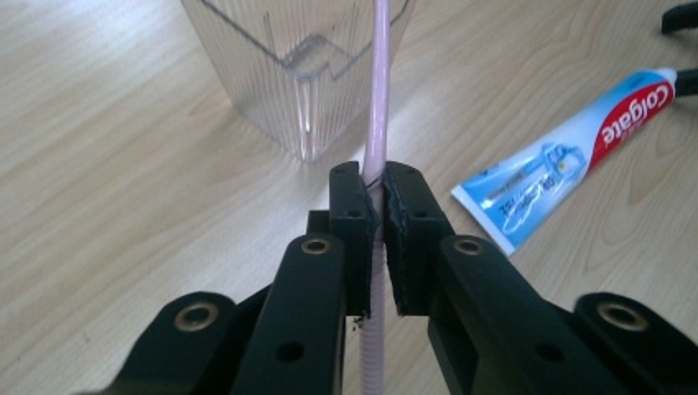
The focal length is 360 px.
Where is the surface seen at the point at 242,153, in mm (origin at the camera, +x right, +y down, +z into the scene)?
(-78, -32, 260)

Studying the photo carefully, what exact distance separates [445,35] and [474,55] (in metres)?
0.03

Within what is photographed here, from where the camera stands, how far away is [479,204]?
25.1cm

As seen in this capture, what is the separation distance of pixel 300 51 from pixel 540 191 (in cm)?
21.4

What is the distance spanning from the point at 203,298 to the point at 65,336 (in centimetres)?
21.7

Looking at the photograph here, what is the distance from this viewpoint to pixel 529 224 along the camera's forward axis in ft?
0.81

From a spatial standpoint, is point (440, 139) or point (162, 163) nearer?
point (162, 163)

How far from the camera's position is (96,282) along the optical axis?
224mm

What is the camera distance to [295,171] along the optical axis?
0.26 meters

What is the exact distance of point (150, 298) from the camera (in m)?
0.22

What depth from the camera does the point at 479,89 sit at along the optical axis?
11.71 inches

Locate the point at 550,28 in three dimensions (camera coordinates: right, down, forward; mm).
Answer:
(186, -156, 327)

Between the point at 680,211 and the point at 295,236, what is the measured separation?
0.976 ft

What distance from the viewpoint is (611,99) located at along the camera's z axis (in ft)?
0.88

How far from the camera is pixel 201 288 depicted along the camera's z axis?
0.23 metres

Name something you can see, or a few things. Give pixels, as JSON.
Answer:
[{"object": "toothbrush", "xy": [377, 124]}]

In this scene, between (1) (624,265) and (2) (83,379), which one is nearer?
(2) (83,379)

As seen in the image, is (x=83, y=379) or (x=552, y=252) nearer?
(x=83, y=379)
